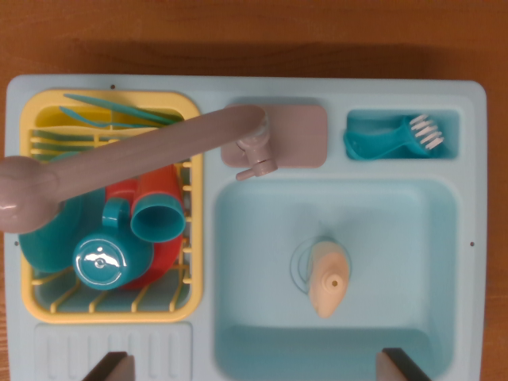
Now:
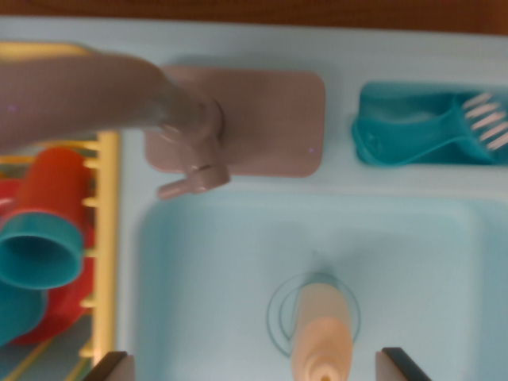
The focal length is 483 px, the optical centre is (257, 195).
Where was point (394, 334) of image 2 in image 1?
[375, 275]
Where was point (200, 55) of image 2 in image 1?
[250, 97]
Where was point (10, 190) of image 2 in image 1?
[127, 185]
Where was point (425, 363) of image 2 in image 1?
[396, 294]
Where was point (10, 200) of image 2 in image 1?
[133, 191]
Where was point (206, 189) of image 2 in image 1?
[265, 173]
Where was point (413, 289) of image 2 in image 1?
[386, 244]
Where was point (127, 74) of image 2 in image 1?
[254, 114]
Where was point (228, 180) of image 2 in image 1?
[277, 168]
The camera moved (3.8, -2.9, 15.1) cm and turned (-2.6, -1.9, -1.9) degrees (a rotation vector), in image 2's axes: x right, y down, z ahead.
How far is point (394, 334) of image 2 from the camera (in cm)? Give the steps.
In image 1: (375, 275)
Lens distortion: small
Corrected for the turn = (375, 275) rotated by (2.6, 1.9, 1.9) degrees = (389, 257)
Disparity in y = 257 - 334 = -77 px
Pixels from centre = 257 - 195 = 62 px
Depth = (focal length · move down - pixels from centre · move ahead) / disparity = (483 · (-2.9) - 62 · 15.1) / (-77) = (-1400.7 - 936.2) / (-77) = -2336.9 / (-77) = 30.3 cm
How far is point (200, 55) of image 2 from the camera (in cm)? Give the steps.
In image 1: (250, 97)
Lens distortion: small
Corrected for the turn = (250, 97) rotated by (2.6, 1.9, 1.9) degrees = (270, 74)
Disparity in x = 270 - 200 = 70 px
Pixels from centre = 270 - 257 = 13 px
Depth = (focal length · move right - pixels from centre · move ahead) / disparity = (483 · 3.8 - 13 · 15.1) / 70 = (1835.4 - 196.3) / 70 = 1639.1 / 70 = 23.4 cm
